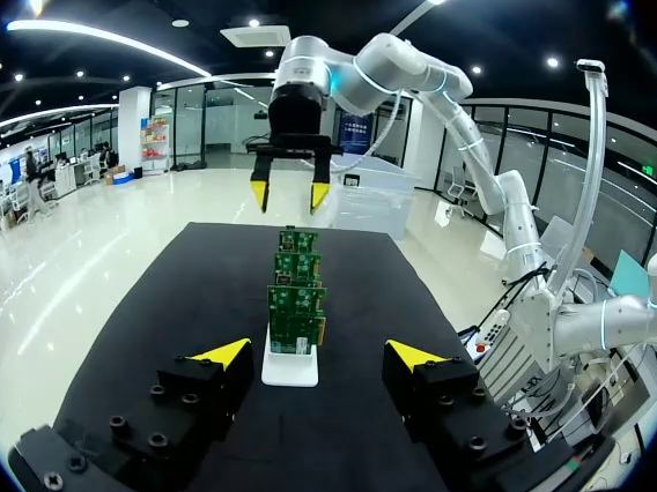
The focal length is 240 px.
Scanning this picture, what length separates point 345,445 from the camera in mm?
222

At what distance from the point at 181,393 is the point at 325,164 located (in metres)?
0.31

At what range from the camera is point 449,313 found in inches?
64.50

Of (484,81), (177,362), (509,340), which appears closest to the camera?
(177,362)

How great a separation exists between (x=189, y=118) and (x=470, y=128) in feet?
19.88

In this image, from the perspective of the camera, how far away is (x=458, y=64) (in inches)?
105.68

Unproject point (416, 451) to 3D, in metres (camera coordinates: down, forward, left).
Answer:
(0.259, 0.211, -0.114)

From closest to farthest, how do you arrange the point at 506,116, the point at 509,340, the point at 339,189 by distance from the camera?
the point at 509,340 → the point at 339,189 → the point at 506,116

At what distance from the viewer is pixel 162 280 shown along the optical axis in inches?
17.81

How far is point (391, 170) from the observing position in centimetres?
248.5

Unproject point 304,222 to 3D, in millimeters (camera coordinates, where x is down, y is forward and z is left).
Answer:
(-275, 2810, 275)

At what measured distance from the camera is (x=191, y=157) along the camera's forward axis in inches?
191.92

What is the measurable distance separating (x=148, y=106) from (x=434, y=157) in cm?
727.3

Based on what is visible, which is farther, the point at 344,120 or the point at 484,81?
the point at 344,120

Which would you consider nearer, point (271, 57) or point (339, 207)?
point (339, 207)

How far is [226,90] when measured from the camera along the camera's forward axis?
4443 millimetres

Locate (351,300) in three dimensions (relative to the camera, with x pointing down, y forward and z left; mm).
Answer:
(113, 490, -46)

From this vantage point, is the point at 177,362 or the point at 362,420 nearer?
the point at 177,362

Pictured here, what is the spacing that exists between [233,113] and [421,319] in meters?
5.82

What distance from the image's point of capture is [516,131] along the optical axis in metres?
3.03

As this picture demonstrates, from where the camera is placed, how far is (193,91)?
14.071 feet

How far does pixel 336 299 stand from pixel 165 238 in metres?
2.35

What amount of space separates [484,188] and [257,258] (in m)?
0.72
